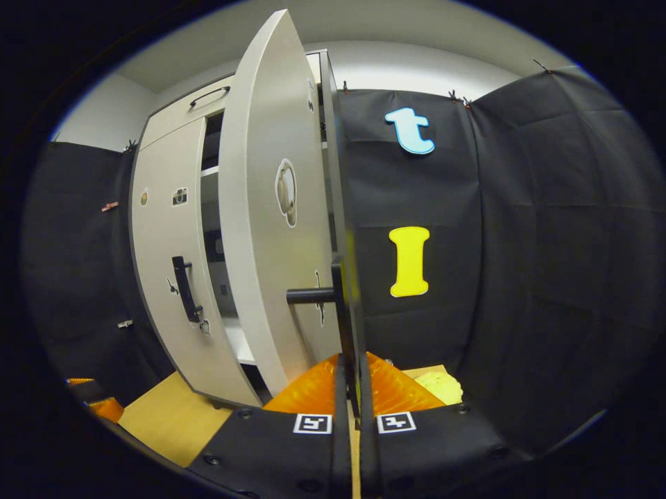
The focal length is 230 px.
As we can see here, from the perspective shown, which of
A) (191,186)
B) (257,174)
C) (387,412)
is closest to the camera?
(387,412)

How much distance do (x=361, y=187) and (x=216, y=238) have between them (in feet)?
1.94

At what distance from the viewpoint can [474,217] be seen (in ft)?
2.74

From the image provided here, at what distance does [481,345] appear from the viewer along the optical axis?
799 millimetres

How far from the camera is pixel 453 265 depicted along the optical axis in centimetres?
85.6

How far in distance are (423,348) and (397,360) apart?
0.464 ft

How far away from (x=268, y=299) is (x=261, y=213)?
0.05 metres

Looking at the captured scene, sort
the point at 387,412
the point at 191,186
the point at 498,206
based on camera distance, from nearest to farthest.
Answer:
the point at 387,412 < the point at 191,186 < the point at 498,206

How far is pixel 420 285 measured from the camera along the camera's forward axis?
0.87m

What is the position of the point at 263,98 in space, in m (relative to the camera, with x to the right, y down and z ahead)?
(-0.042, -0.099, 0.097)

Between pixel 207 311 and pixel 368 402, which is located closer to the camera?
pixel 368 402

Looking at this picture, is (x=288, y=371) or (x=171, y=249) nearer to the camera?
(x=288, y=371)

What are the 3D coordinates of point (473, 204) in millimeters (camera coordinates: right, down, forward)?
(621, -236, 831)

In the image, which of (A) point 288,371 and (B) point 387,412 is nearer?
(B) point 387,412

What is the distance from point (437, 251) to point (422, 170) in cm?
39.4

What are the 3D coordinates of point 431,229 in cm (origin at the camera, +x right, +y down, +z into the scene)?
(40.5, -9.5, 84.8)

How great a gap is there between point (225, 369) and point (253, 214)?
1.715 feet

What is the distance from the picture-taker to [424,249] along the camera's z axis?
0.85 meters

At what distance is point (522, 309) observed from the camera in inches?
24.18

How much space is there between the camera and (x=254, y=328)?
0.09m

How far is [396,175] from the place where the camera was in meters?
0.84

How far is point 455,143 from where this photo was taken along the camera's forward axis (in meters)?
0.81

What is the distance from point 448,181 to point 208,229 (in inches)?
38.94
